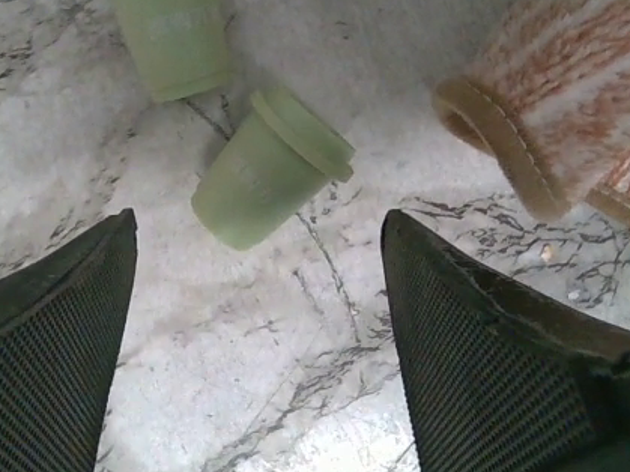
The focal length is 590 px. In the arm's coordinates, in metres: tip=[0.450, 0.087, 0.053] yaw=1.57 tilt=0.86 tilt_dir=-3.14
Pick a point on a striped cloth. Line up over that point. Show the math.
Striped cloth: at (626, 50)
Spot straight below the gripper: (247, 221)
Gap right in the image ~ 0.081 m
Gap up in the image ~ 0.041 m
Image right, in the arm's axes = (cos(yaw), sin(yaw)) = (cos(1.57), sin(1.57)) = (0.001, 1.000)
Image up, in the arm's axes = (-sin(yaw), cos(yaw)) = (-1.000, 0.001)
Move = gap right * image right + gap up * image up = 0.081 * (0.001, 1.000) + 0.041 * (-1.000, 0.001) = (-0.041, 0.081) m
Target = tip + move = (0.450, 0.087) + (-0.041, 0.081) = (0.409, 0.168) m
Length of the move = sqrt((-0.041)**2 + 0.081**2) = 0.091 m
Lined up already (within 0.02 m)? 0.091 >= 0.02, so no
